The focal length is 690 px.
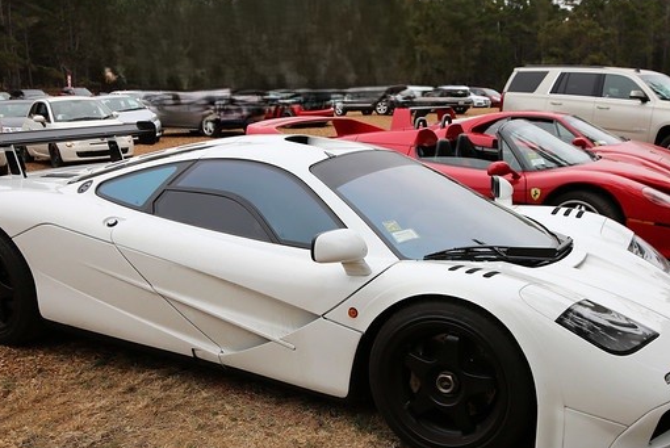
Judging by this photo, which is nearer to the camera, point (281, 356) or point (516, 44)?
point (281, 356)

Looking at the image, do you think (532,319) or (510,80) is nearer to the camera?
(532,319)

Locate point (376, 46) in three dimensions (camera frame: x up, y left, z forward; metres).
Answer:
(1.85, -0.43, 7.25)

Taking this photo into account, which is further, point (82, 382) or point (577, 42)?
point (577, 42)

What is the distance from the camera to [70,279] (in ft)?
11.4

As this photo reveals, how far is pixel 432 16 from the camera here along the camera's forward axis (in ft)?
36.9

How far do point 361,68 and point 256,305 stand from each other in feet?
16.1

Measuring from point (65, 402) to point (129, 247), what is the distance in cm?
78

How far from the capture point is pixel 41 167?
13.2 meters

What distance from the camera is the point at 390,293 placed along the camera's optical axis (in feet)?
8.53

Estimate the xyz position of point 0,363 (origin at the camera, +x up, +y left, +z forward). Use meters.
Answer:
(-0.74, 1.77, 3.68)

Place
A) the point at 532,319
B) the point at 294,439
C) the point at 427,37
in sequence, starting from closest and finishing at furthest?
the point at 532,319 → the point at 294,439 → the point at 427,37

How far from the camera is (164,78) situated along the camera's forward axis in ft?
27.9

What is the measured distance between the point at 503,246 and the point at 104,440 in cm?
186

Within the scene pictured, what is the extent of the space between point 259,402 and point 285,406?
0.43ft

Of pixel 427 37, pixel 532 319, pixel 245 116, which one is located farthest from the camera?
pixel 245 116

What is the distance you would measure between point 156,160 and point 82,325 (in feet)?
2.99

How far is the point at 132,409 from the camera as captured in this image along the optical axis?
311cm

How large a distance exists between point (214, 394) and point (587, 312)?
1.72m

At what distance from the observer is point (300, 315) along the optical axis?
2.83 meters

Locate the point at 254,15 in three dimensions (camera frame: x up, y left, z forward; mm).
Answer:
(2179, 842, 7305)

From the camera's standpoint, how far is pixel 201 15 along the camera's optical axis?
7.66 meters

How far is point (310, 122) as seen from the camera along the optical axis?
7.22 m
